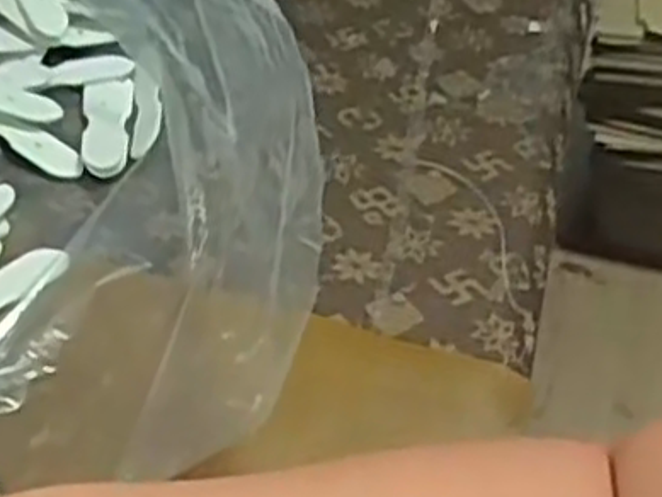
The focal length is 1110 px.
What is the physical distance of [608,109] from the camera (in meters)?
1.46

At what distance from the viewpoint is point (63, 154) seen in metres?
0.55

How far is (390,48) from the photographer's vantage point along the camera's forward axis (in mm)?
644

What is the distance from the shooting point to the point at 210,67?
414 mm

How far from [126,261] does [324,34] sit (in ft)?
0.73

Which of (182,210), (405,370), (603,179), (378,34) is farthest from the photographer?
(603,179)

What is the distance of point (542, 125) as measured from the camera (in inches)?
23.74

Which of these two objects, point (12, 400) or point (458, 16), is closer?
point (12, 400)

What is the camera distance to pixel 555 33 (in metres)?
0.68

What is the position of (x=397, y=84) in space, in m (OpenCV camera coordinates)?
(0.034, -0.088, 0.618)

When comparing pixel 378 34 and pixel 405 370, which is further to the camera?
pixel 378 34

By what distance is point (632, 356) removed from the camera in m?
1.70

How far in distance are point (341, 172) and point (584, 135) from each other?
961 millimetres

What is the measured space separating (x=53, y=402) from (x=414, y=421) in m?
0.14

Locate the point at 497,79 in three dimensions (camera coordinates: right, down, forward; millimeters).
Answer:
(89, -91, 633)

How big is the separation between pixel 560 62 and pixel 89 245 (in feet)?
1.01

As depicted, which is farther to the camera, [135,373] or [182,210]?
[182,210]

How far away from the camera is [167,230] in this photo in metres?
0.52

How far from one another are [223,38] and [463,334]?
0.589 feet

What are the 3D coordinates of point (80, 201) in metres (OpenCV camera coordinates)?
(-0.120, -0.023, 0.526)

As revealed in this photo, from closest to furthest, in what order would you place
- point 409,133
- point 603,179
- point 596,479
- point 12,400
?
1. point 596,479
2. point 12,400
3. point 409,133
4. point 603,179

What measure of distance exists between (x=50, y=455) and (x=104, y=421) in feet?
0.09

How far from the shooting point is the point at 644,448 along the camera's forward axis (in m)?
0.36
